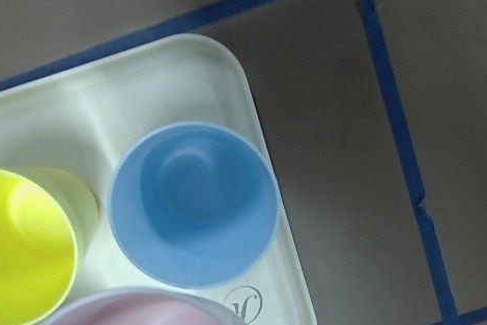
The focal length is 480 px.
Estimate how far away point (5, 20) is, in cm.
26.3
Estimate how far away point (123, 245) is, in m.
0.24
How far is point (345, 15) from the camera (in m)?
0.27
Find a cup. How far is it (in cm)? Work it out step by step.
Location: (193, 205)
Endpoints: (135, 264), (252, 147)
Span in pixels = sqrt((252 - 135)^2 + (264 - 147)^2) = 165 px
True span: about 9.4 cm
Depth = focal length * true span / span in pixels = 480 * 9.4 / 165 = 27.3 cm
